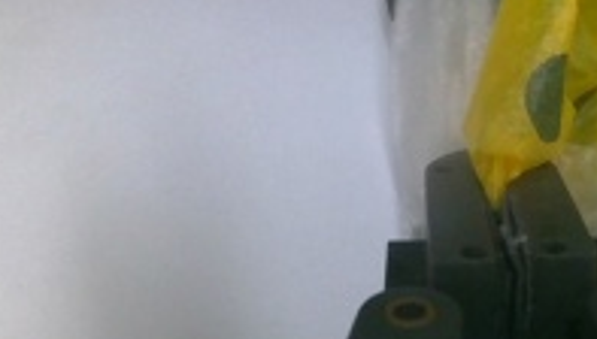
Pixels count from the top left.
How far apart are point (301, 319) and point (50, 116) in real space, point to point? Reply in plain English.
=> I'd say 3.1 inches.
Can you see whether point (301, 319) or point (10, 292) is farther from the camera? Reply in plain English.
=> Point (10, 292), I'd say.
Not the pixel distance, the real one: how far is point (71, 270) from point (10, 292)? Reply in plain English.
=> About 0.5 inches, straight-line.
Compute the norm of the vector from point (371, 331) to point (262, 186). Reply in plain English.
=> Roughly 3.0 inches.
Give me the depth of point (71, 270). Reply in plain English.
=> I'd estimate 5.7 inches.
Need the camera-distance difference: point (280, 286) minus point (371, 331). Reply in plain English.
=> By about 2.5 inches.
